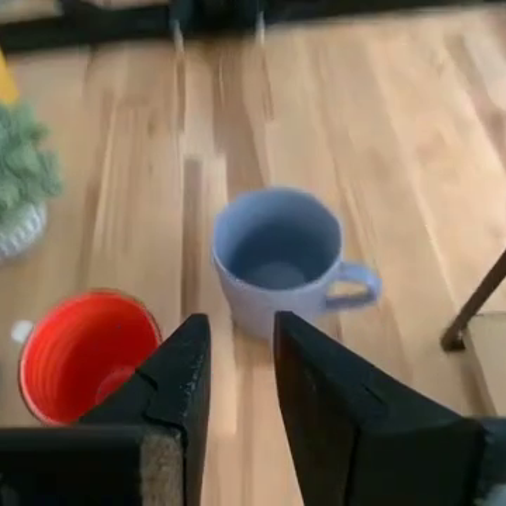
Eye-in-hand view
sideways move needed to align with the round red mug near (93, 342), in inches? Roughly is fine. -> 3 inches to the left
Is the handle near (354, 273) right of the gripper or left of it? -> Right
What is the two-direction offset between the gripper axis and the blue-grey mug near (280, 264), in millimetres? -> 58 millimetres to the right; 91 millimetres down
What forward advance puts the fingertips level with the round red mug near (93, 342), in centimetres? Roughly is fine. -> Around 18 centimetres
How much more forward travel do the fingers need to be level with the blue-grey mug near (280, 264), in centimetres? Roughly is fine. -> Around 27 centimetres
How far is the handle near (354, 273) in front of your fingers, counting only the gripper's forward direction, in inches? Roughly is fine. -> Around 7 inches
